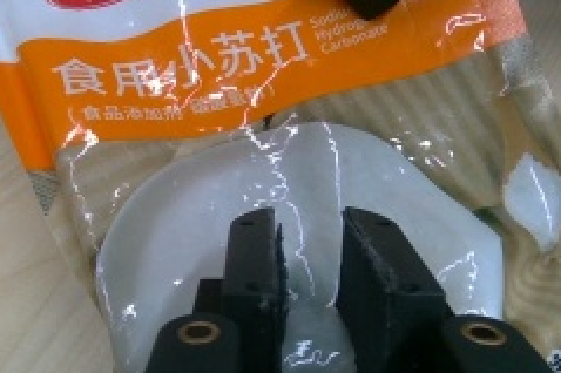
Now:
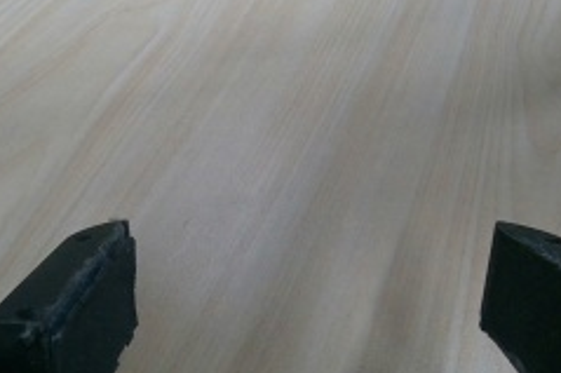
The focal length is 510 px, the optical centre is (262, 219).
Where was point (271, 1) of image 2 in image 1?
hidden
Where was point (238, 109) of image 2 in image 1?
hidden
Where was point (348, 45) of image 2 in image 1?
hidden
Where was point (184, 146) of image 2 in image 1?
hidden
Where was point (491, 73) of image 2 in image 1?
out of view
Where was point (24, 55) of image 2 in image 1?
hidden
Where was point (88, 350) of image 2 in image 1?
on the gripper
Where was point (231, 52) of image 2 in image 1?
hidden
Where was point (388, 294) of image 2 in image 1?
out of view
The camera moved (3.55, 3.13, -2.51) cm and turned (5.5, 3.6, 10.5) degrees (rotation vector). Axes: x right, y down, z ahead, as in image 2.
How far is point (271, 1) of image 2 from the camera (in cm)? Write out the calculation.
Same point in image 1: hidden, so can't triangulate
Estimated depth: about 22.8 cm
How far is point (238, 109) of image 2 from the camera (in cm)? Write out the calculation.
Same point in image 1: hidden, so can't triangulate
Estimated depth: about 19.0 cm
